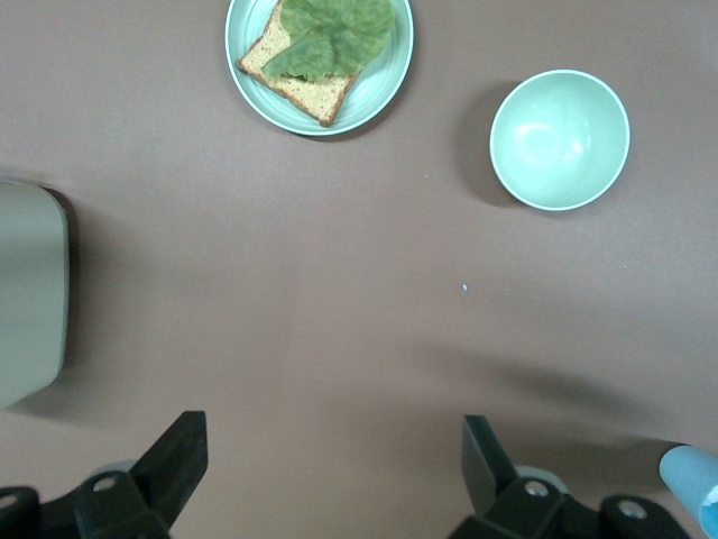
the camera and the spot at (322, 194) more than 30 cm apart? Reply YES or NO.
YES.
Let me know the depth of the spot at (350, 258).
Roughly 50.7 cm.
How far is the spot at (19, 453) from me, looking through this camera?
Roughly 56.4 cm.
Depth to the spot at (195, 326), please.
Roughly 52.8 cm.
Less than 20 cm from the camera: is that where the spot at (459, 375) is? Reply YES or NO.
NO.
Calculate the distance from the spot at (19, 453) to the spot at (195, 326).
Roughly 30.0 cm.
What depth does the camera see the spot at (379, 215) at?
Roughly 49.9 cm.
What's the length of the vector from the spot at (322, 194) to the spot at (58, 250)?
Roughly 30.7 cm.
